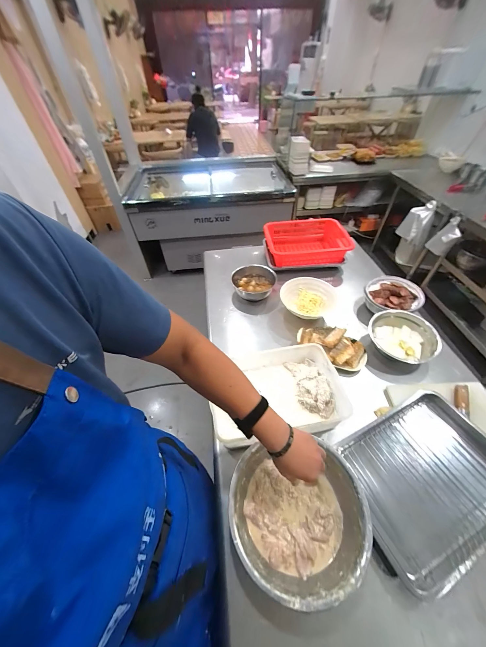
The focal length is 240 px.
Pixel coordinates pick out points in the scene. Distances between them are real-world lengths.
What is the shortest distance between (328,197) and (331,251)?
5.416 ft

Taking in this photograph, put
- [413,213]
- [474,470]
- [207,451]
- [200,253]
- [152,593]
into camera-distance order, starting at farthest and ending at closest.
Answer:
[200,253], [413,213], [207,451], [474,470], [152,593]

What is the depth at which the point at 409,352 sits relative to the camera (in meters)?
0.790

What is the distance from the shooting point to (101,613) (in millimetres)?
209

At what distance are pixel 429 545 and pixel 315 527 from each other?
243 mm

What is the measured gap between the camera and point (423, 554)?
50.3 cm

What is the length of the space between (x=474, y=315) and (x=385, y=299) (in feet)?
5.259

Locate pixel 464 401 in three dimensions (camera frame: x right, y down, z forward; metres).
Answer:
(0.624, 0.221, 0.670)

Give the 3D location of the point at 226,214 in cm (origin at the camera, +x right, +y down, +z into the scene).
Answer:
(-13.6, -91.9, 200.5)

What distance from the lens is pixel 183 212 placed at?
194.3 cm

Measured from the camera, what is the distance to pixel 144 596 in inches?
10.84

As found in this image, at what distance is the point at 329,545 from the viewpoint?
0.503m

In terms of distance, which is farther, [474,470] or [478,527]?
[474,470]

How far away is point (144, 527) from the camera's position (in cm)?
26.6

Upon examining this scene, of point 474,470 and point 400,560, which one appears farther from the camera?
point 474,470

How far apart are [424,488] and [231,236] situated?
204.3cm

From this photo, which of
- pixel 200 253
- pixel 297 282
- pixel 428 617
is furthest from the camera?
pixel 200 253

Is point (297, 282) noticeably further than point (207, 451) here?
No

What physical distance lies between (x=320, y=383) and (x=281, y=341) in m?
0.235

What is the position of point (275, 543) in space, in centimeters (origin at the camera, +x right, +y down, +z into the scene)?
(7.0, 46.7, 50.4)

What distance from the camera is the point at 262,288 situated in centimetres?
105.2

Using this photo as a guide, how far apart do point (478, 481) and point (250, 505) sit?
53.9cm

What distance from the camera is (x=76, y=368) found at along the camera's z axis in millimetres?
222
